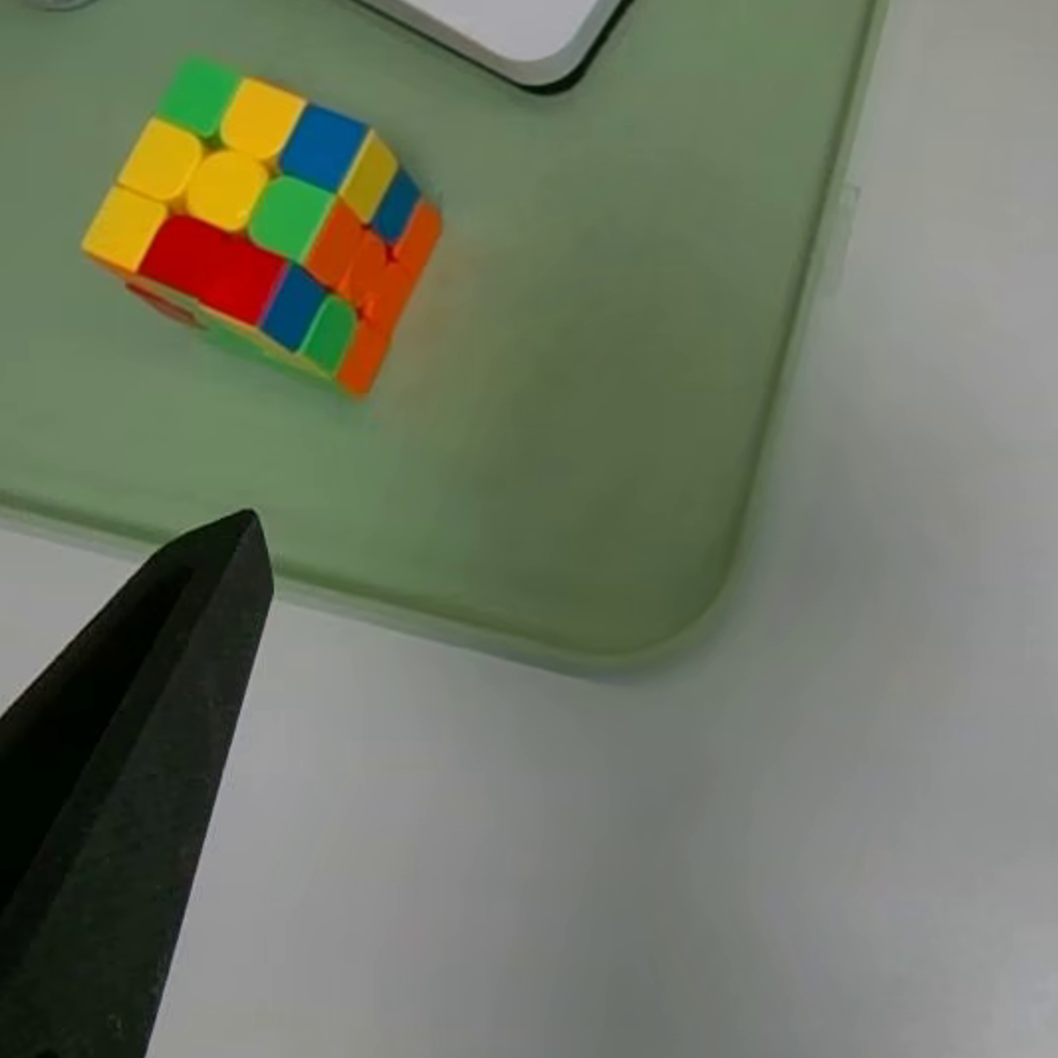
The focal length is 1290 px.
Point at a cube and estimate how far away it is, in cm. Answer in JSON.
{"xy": [266, 219], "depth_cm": 29.9}
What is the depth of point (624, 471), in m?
0.333
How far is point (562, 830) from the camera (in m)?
0.324
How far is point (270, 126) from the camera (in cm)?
30.3
